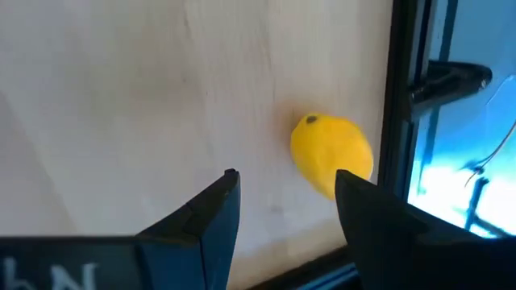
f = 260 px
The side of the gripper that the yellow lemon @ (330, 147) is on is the right.
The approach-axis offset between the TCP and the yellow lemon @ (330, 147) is 5.5 centimeters.
